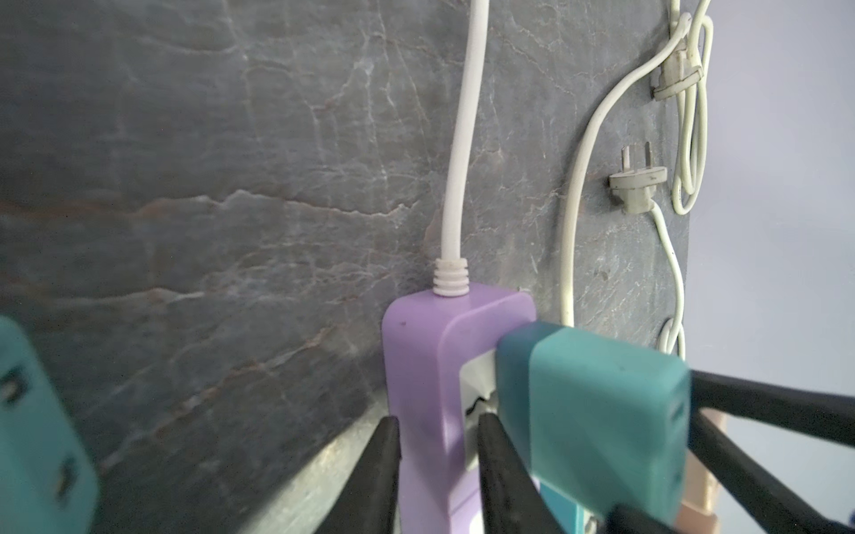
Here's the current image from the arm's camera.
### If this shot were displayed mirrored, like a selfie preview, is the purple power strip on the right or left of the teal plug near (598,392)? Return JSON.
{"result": "right"}

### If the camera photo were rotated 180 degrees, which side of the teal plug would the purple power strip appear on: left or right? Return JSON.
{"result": "right"}

